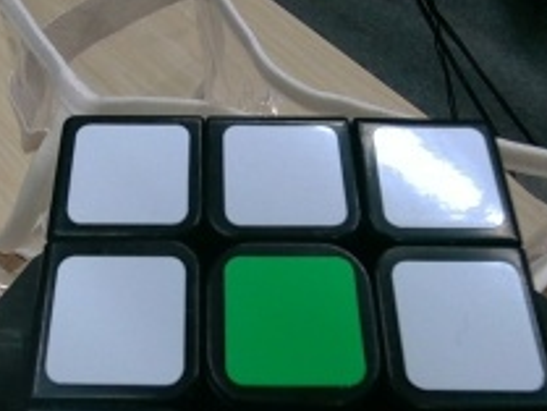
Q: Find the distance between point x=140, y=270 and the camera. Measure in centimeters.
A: ~7.1 centimeters.
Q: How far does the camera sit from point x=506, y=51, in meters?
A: ~1.751 meters.
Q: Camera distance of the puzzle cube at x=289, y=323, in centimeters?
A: ~6.9 centimeters.
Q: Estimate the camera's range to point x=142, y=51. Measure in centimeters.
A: ~48.1 centimeters.
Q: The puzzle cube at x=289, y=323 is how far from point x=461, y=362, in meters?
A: ~0.021 meters.
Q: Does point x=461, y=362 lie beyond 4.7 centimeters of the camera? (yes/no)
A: Yes.
